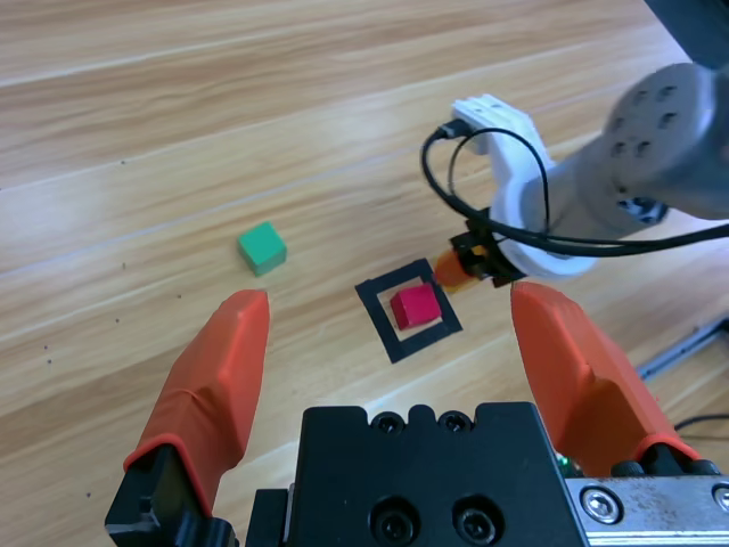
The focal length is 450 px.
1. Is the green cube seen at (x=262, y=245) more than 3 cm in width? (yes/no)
yes
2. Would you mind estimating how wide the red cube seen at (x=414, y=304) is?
roughly 5.3 cm
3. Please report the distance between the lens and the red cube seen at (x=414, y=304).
roughly 51.4 cm
